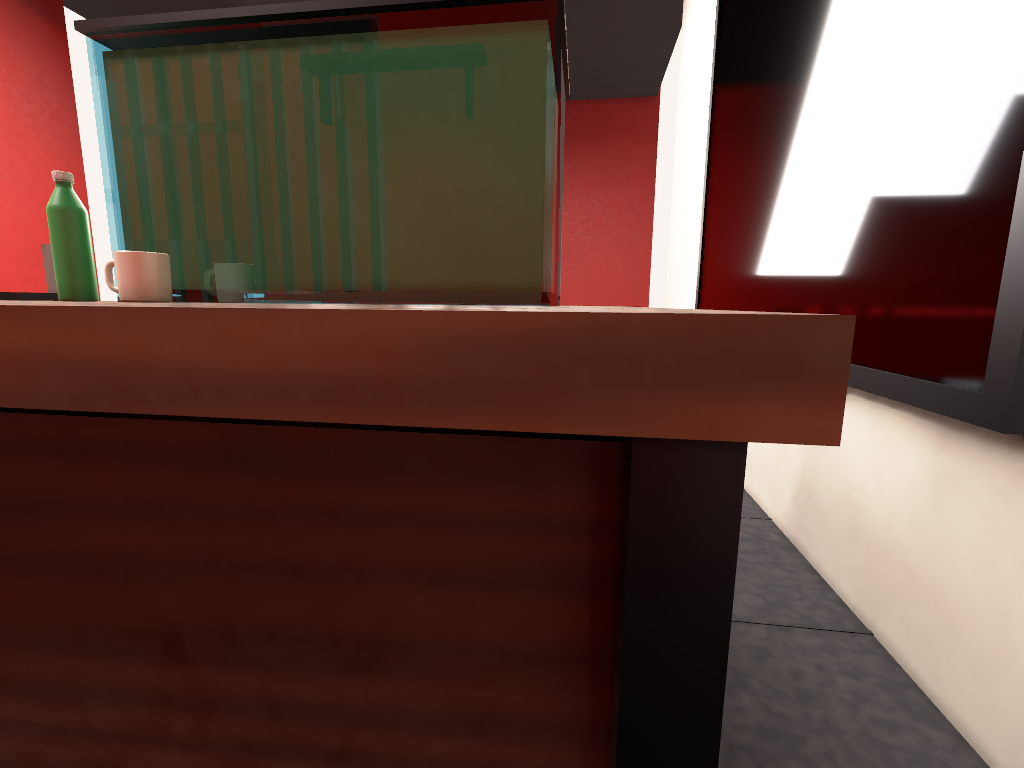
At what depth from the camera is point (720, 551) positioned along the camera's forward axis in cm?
27.0

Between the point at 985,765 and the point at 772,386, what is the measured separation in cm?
126.7

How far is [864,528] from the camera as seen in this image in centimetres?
133.3

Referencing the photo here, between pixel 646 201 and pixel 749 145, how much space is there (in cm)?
576.3

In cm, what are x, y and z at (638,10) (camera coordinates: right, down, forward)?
(136.8, -403.8, 522.8)

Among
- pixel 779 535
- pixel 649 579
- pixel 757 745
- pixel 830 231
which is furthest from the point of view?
pixel 779 535

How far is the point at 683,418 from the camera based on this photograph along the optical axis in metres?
0.231

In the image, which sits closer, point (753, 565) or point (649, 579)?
point (649, 579)

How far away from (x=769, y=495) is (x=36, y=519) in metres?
2.191

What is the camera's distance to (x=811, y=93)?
1628 mm

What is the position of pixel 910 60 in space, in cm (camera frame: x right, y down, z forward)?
(93.1, -75.6, 113.0)

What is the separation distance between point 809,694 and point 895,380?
29.15 inches

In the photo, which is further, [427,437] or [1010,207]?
[1010,207]

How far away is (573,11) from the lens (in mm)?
5258

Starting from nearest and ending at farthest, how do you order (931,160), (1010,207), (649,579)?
(649,579) < (1010,207) < (931,160)

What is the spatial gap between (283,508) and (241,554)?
5.2 cm

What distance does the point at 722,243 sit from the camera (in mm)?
2618

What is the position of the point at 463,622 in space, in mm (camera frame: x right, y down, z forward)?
(-33, 165, 334)

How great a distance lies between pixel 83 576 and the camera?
37.5cm

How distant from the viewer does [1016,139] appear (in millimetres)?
843

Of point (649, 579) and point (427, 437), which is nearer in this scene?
point (649, 579)

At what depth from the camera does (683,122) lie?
4.059 meters

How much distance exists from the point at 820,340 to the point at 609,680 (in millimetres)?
255
